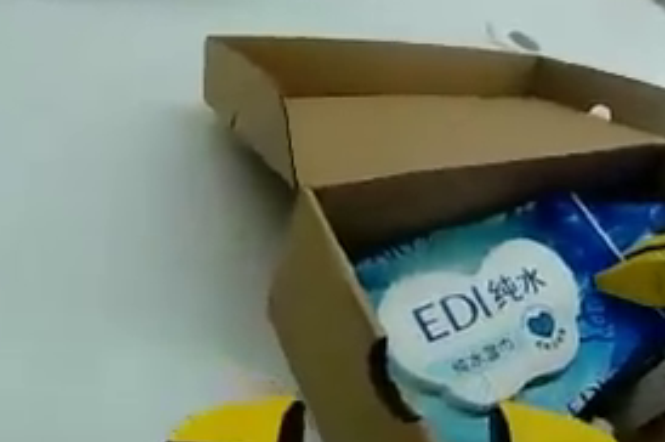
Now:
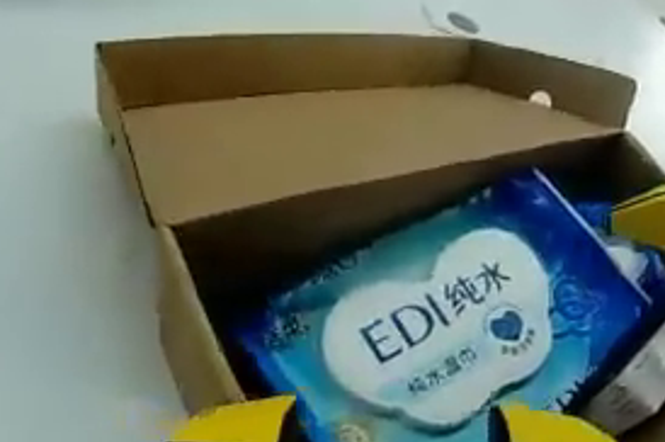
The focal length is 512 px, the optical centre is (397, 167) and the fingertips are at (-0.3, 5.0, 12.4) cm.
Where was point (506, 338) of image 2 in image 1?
[540, 334]
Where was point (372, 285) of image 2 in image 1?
[425, 273]
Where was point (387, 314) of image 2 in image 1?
[437, 300]
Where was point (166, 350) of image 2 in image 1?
[273, 319]
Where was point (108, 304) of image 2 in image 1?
[213, 276]
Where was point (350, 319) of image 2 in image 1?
[404, 300]
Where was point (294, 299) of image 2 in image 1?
[360, 276]
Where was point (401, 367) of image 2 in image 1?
[447, 349]
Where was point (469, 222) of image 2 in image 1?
[511, 230]
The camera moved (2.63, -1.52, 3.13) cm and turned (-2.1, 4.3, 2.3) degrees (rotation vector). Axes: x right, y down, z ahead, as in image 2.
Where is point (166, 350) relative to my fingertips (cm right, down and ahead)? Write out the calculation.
Match in image 1: (273, 319)
Lens distortion: too large to triangulate
Depth by eye ≈ 19.5 cm
Right of the camera ≈ -10.0 cm
Down from the camera ≈ 7.9 cm
Offset = (right, down, depth) - fingertips = (-10.0, 7.9, 19.5) - (-0.3, 5.0, 12.4) = (-9.7, 2.9, 7.1) cm
Would closing now pinch that exact spot? no
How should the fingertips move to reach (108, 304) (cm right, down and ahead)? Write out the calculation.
Match in image 1: (213, 276)
Lens distortion: too large to triangulate
Depth by eye ≈ 20.6 cm
Right of the camera ≈ -13.6 cm
Down from the camera ≈ 6.4 cm
Offset = (right, down, depth) - fingertips = (-13.6, 6.4, 20.6) - (-0.3, 5.0, 12.4) = (-13.3, 1.4, 8.2) cm
Would closing now pinch that exact spot? no
